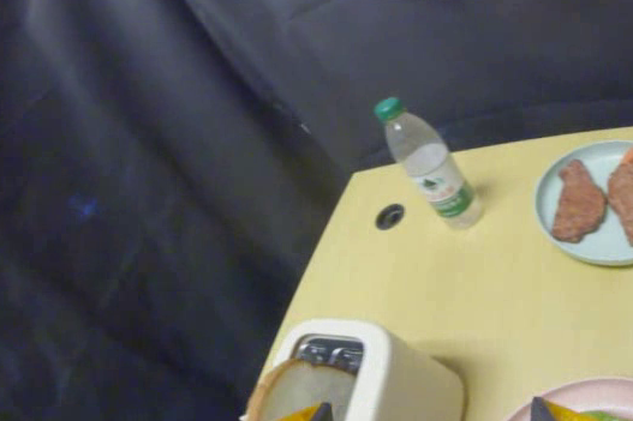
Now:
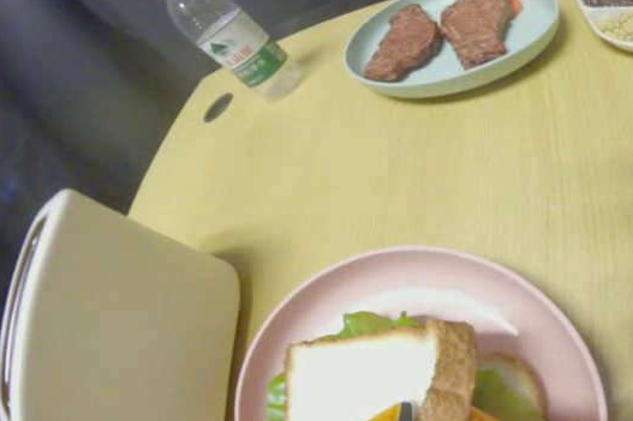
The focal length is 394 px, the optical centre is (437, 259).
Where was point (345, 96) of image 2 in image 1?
[528, 242]
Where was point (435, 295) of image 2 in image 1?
[628, 407]
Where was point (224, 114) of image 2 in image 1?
[398, 225]
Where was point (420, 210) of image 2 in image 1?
[605, 348]
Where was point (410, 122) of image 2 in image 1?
[587, 280]
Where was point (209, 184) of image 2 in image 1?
[403, 293]
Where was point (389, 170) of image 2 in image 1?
[580, 316]
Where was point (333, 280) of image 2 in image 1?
[558, 394]
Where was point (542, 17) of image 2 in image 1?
out of view
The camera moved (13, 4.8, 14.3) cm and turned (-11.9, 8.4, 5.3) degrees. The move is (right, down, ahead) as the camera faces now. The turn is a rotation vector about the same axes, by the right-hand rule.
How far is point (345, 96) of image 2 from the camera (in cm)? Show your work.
Match in image 1: (528, 242)
Lens distortion: too large to triangulate
Estimated depth ≈ 35.1 cm
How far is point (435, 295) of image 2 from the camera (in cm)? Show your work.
Match in image 1: (628, 407)
Lens distortion: too large to triangulate
Estimated depth ≈ 20.8 cm
